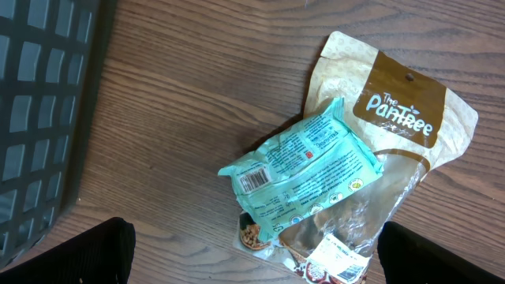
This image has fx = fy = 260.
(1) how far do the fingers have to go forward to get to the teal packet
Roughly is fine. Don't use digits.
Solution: one hundred fourteen millimetres
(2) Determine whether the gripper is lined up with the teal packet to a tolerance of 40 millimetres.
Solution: no
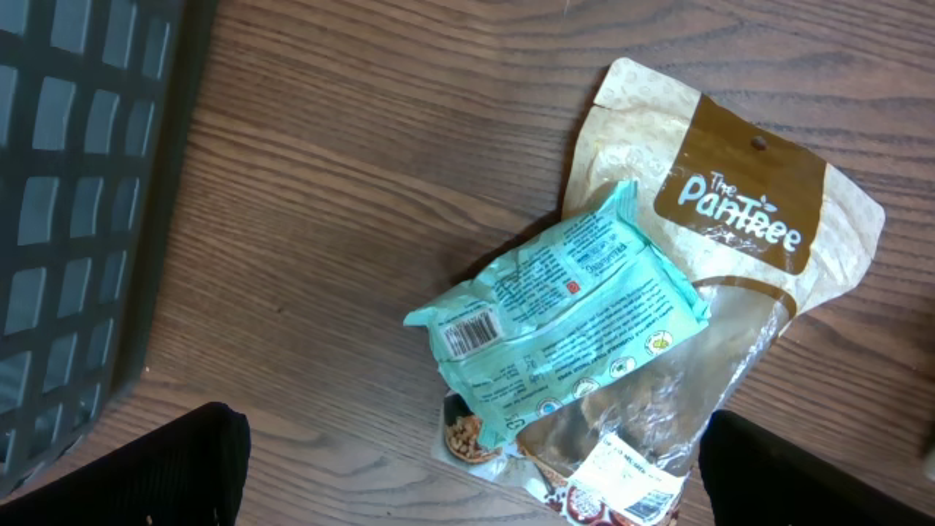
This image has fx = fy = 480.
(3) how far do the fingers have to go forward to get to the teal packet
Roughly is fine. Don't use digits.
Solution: one hundred fourteen millimetres
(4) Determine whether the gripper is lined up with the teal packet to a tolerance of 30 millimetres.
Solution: no
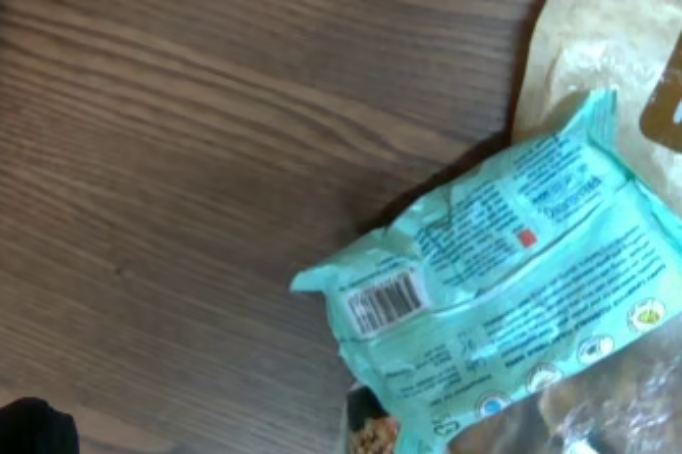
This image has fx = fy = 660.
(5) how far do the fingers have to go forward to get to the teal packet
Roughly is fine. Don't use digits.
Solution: one hundred fourteen millimetres
